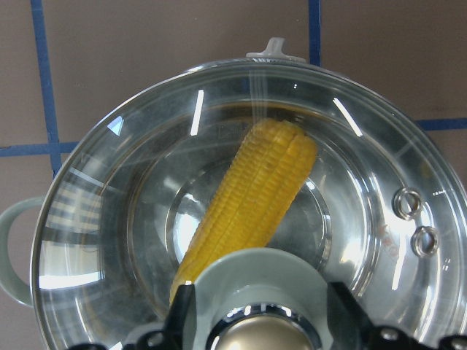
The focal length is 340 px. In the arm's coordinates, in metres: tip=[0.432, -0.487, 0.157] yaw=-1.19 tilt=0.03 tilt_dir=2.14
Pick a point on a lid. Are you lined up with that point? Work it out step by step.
Lid: pixel (375, 218)
Spot straight below the gripper: (260, 299)
Offset right in the image ≈ 0.088 m
Offset up in the image ≈ 0.018 m
Image right, in the arm's axes = (cos(yaw), sin(yaw)) = (cos(-1.19), sin(-1.19)) = (0.372, -0.928)
Image up, in the arm's axes = (-sin(yaw), cos(yaw)) = (0.928, 0.372)
Move = offset right × image right + offset up × image up = 0.088 × (0.372, -0.928) + 0.018 × (0.928, 0.372) = (0.049, -0.075) m
Goal = tip + move = (0.432, -0.487) + (0.049, -0.075) = (0.481, -0.562) m
Distance to move = √(0.049² + (-0.075)²) = 0.090 m
Lined up (within 0.02 m)? 0.090 ≥ 0.02, so no
